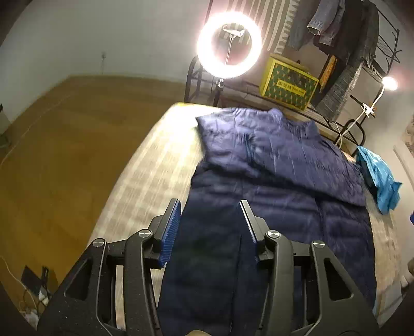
[INFO] depth of the yellow-green box located at 288,83 (cm): 80.8
[INFO] camera depth of point 175,45 (cm): 112.1
[INFO] point 175,45 distance from the yellow-green box located at 288,83 (cm): 101.4
[INFO] camera depth of point 301,137 (cm): 49.9
[INFO] point 93,128 depth estimate (cm): 82.4
[INFO] foreground pick, point 250,276 vs point 108,73: point 250,276
